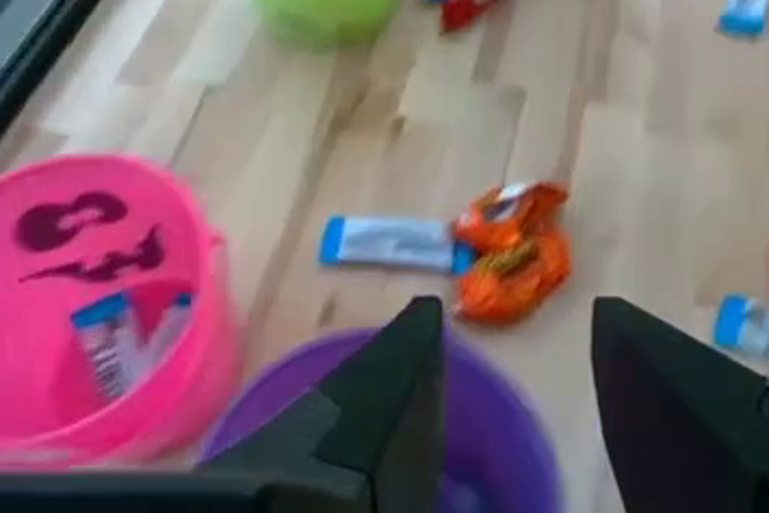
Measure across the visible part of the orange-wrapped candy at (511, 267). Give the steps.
Actual size: about 8.1 cm
Edge pixels: (508, 186), (514, 318)
Size in pixels = sqrt((514 - 508)^2 + (318 - 186)^2) = 132 px
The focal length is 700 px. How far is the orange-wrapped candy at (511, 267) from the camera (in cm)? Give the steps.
Distance from the camera = focal length * actual size / size in pixels = 700 * 8.1 / 132 = 43.0 cm
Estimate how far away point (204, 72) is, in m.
0.532
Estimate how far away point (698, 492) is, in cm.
6.9
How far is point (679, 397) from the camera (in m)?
0.073
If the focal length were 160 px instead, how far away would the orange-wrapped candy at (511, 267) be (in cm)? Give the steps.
Distance from the camera = focal length * actual size / size in pixels = 160 * 8.1 / 132 = 9.8 cm
